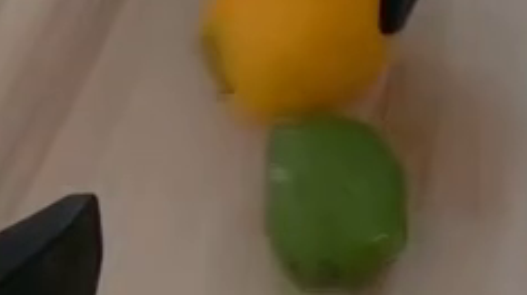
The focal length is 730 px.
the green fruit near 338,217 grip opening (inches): 1.5
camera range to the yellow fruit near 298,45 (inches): 8.6
